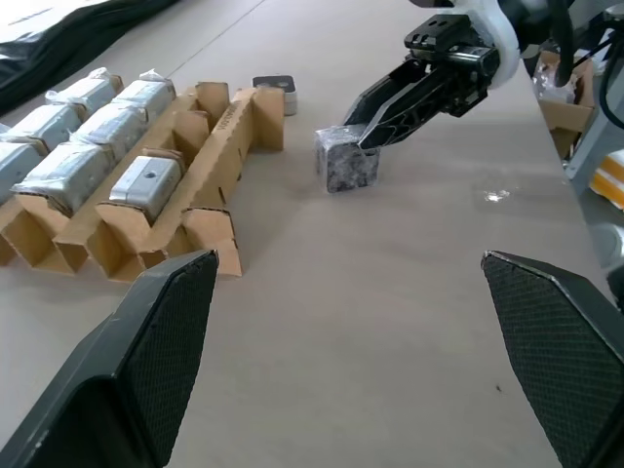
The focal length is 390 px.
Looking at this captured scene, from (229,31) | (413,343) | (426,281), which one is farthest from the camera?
(229,31)

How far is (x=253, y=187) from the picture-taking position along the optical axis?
0.886 ft

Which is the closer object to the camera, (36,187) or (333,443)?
(333,443)

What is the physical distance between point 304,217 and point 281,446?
5.41 inches

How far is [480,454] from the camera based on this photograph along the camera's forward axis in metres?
0.144

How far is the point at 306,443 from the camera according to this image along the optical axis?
14.8 cm

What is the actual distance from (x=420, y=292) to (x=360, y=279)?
3.3 cm

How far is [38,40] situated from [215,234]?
13.32 inches

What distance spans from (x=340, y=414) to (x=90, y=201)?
16.8 cm

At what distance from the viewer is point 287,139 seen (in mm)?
315

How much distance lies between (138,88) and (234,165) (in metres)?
0.093

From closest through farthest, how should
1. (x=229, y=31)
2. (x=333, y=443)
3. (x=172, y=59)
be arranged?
(x=333, y=443) < (x=172, y=59) < (x=229, y=31)

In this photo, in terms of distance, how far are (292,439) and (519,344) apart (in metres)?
0.101

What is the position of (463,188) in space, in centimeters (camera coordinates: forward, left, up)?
(27.1, -10.8, 3.4)

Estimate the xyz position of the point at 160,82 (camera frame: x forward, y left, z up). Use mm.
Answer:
(280, 113, 114)

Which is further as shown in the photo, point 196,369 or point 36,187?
point 36,187

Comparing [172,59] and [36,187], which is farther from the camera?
[172,59]

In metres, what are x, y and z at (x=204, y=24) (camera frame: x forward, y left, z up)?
(0.496, 0.142, 0.279)

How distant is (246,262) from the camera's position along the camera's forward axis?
220 millimetres

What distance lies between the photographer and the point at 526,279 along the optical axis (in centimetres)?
8.2

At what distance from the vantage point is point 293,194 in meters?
0.264

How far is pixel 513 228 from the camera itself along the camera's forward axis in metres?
0.242

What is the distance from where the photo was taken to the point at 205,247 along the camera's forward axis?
0.663ft
